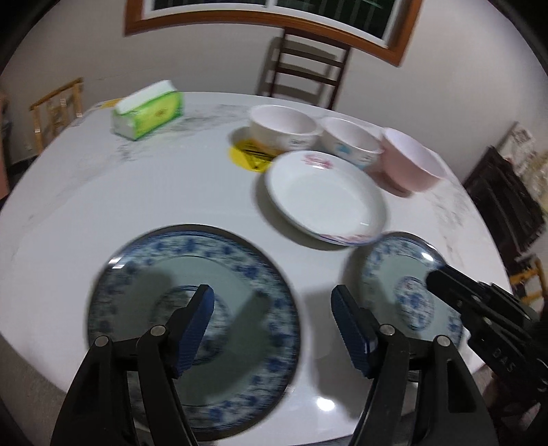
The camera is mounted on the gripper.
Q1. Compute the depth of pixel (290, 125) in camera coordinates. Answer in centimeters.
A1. Maybe 34.5 centimeters.

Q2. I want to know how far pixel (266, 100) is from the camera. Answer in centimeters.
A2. Pixel (266, 100) sits about 49.7 centimeters away.

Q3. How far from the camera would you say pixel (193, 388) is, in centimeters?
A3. Somewhere near 12.4 centimeters.

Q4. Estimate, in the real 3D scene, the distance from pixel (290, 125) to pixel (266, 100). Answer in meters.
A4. Around 0.233 meters.

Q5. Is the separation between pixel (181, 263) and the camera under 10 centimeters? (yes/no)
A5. no

